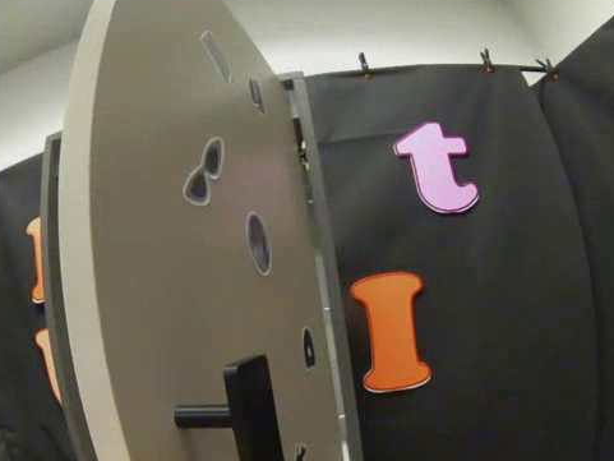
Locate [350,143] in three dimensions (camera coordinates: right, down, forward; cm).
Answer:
(11.1, -26.7, 108.5)

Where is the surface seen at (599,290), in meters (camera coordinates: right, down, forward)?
(0.727, 0.118, 0.855)

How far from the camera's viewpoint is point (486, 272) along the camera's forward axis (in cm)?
92.1

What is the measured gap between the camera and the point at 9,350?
0.985m

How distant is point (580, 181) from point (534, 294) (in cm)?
39.3

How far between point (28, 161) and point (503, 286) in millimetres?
1518

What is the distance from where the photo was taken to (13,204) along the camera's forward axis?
116.5 cm

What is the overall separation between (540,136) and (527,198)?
0.774 feet

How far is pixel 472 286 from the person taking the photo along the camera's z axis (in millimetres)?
917

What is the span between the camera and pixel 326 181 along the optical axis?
106.1 cm

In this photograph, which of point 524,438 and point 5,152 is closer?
point 524,438

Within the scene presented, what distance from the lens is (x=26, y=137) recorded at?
1328mm

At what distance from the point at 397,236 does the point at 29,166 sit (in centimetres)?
121.3

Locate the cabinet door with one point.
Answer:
(172, 280)

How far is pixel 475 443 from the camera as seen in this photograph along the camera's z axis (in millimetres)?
796

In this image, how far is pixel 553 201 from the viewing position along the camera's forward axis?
0.946 meters

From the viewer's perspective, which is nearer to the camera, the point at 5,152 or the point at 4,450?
the point at 4,450
